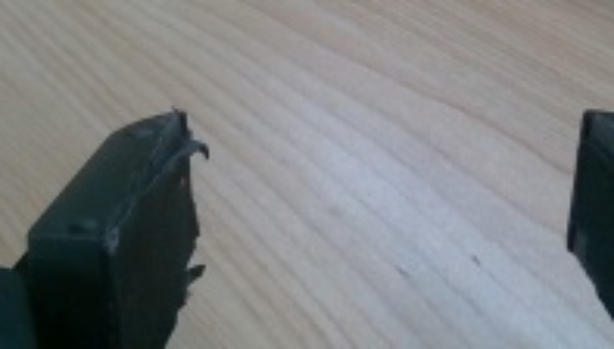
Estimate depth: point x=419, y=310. 6.3 inches
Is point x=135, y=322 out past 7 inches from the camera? no
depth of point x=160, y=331 3.4 inches
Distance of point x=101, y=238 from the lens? 2.7 inches
